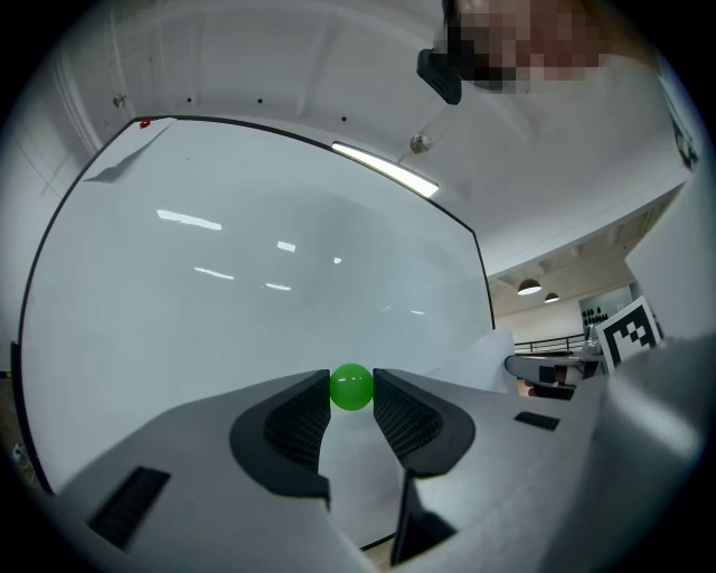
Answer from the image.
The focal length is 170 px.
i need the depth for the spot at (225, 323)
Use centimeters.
The spot at (225, 323) sits about 16.4 cm away.

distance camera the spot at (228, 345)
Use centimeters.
Around 16.0 cm.

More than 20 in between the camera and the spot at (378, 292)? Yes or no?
No

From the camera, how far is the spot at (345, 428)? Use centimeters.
19.1 cm or so.

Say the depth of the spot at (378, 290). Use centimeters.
It's roughly 28.0 cm from the lens.

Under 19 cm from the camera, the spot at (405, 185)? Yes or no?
No

